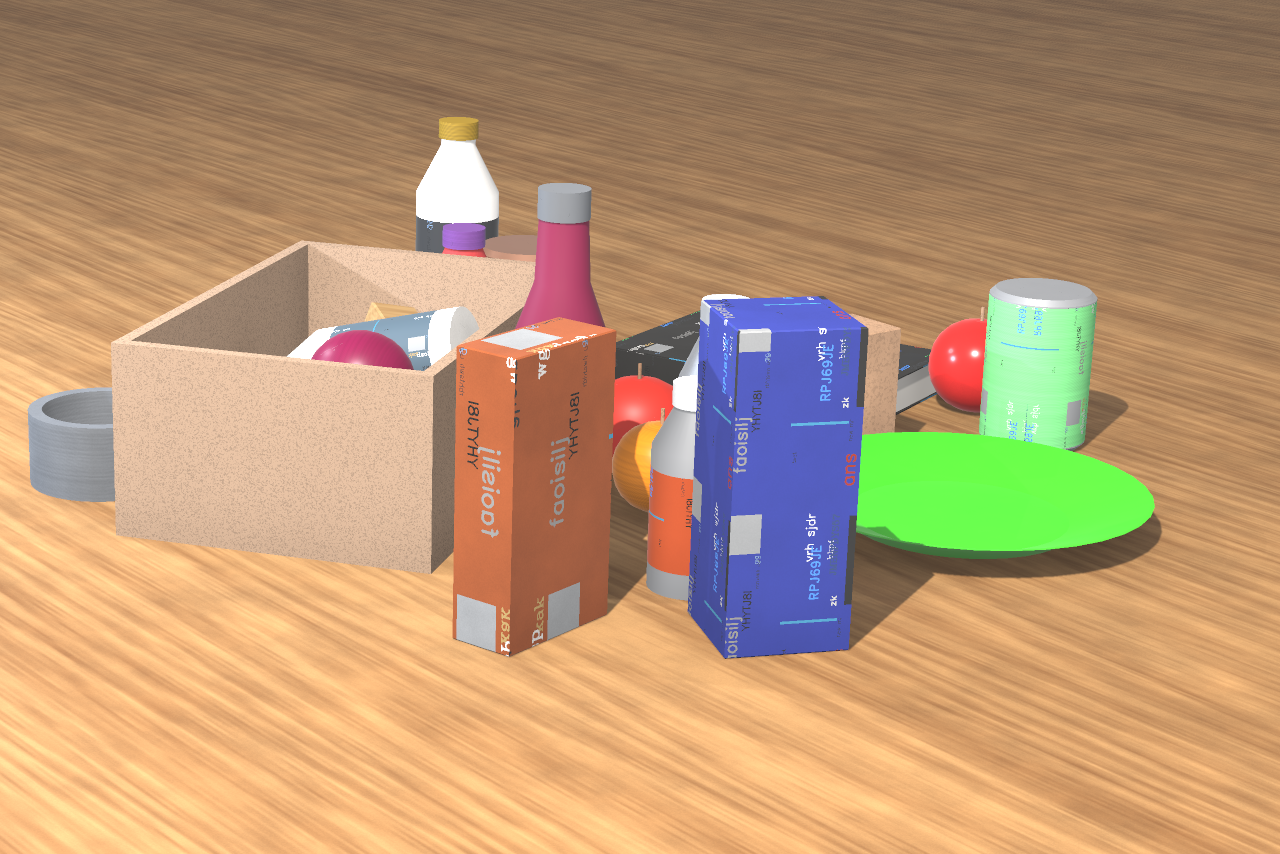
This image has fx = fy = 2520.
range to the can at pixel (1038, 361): 1.72m
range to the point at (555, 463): 1.35m
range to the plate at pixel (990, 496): 1.63m
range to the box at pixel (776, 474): 1.33m
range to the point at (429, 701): 1.29m
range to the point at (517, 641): 1.35m
